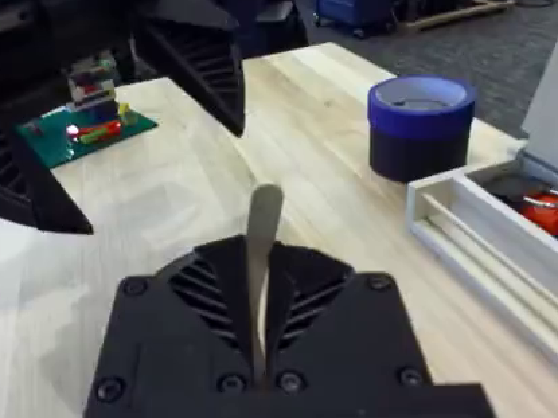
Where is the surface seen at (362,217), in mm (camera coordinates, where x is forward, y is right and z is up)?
(435, 72, -7)

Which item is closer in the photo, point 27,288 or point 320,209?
point 27,288

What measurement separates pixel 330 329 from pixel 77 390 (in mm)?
242

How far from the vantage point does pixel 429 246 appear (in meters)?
0.391

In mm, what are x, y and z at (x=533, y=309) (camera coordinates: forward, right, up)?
(325, 163, -65)

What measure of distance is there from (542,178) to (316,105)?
0.313 meters

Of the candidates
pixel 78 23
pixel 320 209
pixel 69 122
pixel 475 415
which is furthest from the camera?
pixel 69 122

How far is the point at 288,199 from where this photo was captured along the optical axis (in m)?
0.467

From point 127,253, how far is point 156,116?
0.974 ft

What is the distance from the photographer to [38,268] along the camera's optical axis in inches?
16.16

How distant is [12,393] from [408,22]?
12.795 ft

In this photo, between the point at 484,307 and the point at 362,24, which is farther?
the point at 362,24

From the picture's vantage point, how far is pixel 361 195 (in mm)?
463

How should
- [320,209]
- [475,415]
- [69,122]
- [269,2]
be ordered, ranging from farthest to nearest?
[269,2] > [69,122] > [320,209] > [475,415]

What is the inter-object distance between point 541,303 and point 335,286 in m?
0.239

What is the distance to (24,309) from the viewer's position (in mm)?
371

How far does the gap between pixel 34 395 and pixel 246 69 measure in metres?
0.600

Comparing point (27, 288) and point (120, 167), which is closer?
point (27, 288)

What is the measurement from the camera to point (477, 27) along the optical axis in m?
3.672

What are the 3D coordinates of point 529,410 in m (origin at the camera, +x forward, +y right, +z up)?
(0.277, 0.136, -0.110)

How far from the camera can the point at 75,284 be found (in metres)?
0.390

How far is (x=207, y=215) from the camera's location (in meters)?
0.456

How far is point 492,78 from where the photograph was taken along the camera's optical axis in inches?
112.20
